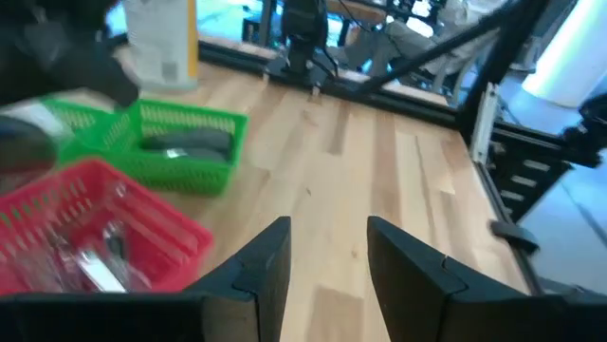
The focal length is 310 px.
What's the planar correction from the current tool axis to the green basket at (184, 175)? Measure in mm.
left 139, down 57
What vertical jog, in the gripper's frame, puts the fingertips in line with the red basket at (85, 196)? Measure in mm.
down 62
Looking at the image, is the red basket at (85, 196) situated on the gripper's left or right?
left
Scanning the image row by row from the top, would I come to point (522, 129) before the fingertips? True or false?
true
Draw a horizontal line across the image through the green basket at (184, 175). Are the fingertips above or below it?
below
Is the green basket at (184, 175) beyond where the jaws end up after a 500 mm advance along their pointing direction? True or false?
false
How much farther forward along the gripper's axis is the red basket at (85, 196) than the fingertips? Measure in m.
0.165
